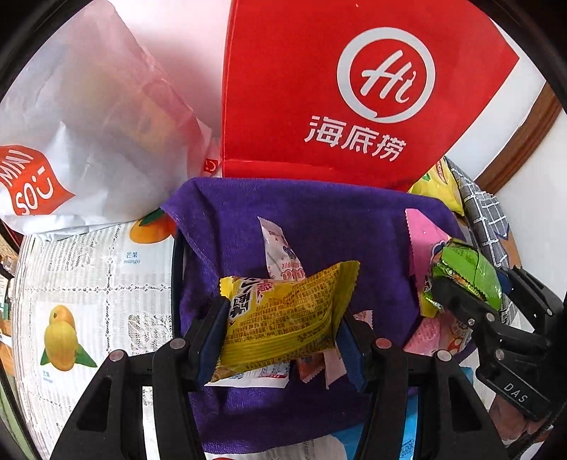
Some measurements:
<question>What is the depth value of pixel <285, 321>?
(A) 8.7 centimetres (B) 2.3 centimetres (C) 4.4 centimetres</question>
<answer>A</answer>
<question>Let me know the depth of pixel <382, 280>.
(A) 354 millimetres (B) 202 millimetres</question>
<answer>B</answer>
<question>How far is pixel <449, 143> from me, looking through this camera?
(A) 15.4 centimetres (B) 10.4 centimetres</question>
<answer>A</answer>
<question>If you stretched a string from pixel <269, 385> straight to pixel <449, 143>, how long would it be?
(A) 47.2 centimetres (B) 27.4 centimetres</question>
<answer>B</answer>
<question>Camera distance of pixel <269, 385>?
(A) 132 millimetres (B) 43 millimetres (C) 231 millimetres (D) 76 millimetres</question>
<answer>A</answer>
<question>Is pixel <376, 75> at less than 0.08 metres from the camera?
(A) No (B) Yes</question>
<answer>A</answer>
